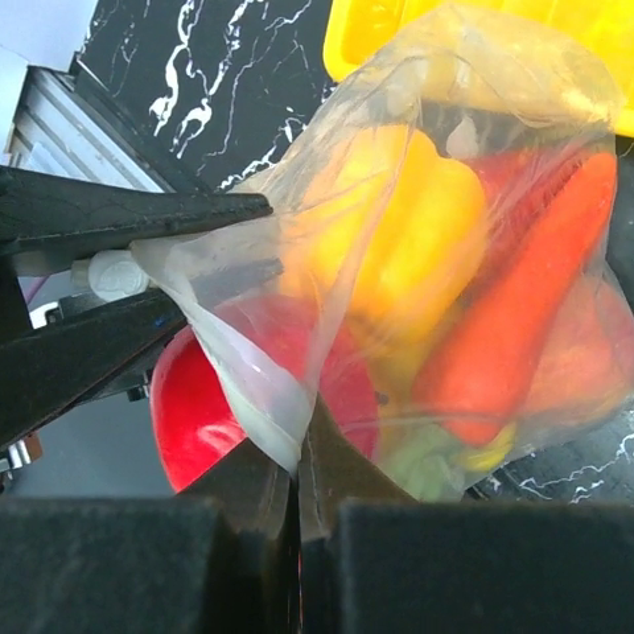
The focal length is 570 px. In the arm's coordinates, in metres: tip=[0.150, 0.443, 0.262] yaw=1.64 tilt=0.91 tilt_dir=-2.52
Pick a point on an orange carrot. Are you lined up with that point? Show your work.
Orange carrot: at (477, 373)
Going straight down, the gripper lands at: (519, 307)
Gap right in the image ≈ 0.028 m (measured in the arm's xy plane; from this camera angle, the point appears left of the landing spot)
Gap up in the image ≈ -0.003 m
Image right, in the arm's axes = (cos(yaw), sin(yaw)) = (cos(1.64), sin(1.64)) = (-0.069, 0.998)
Image up, in the arm's axes = (-sin(yaw), cos(yaw)) = (-0.998, -0.069)
Move = gap right × image right + gap up × image up = 0.028 × (-0.069, 0.998) + (-0.003) × (-0.998, -0.069) = (0.001, 0.028) m
New position = tip + move = (0.150, 0.443) + (0.001, 0.028) = (0.151, 0.471) m
Length of the move = √(0.001² + 0.028²) = 0.028 m
Lined up (within 0.02 m)? 0.028 ≥ 0.02, so no
